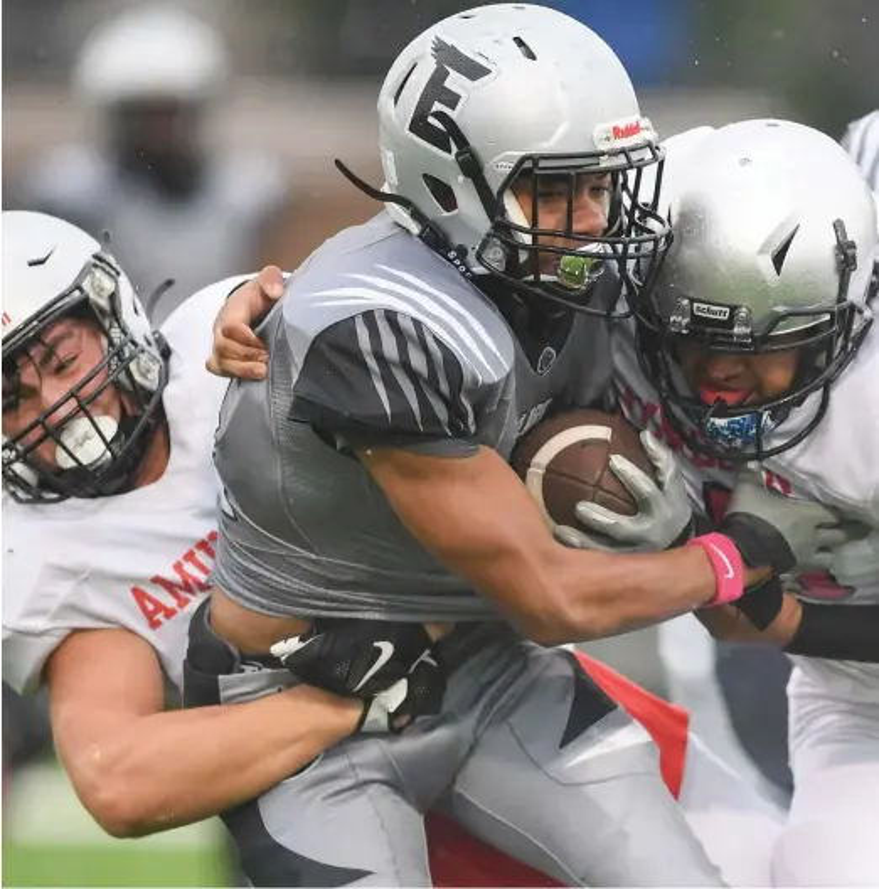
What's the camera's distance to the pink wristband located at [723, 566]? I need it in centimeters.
196.9 centimeters.
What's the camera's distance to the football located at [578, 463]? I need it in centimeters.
199.6 centimeters.
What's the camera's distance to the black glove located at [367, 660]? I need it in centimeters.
203.6 centimeters.
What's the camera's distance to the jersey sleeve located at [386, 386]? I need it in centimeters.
183.2 centimeters.
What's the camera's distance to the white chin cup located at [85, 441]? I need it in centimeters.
220.1 centimeters.
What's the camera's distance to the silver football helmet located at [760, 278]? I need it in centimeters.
195.7 centimeters.
